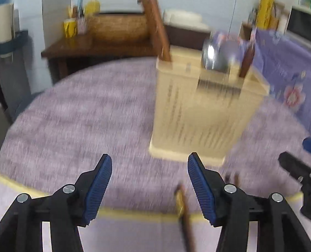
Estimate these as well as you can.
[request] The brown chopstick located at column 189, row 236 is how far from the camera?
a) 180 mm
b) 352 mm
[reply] a) 180 mm
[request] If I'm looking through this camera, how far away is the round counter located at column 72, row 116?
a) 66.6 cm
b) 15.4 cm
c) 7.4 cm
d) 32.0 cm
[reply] d) 32.0 cm
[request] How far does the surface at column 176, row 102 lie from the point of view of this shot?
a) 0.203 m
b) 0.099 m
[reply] a) 0.203 m
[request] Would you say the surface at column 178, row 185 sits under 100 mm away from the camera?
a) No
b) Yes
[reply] a) No
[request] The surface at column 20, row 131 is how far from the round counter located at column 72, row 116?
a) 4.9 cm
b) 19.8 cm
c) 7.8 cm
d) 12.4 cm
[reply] d) 12.4 cm
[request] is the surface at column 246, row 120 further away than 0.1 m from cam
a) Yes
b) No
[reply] a) Yes
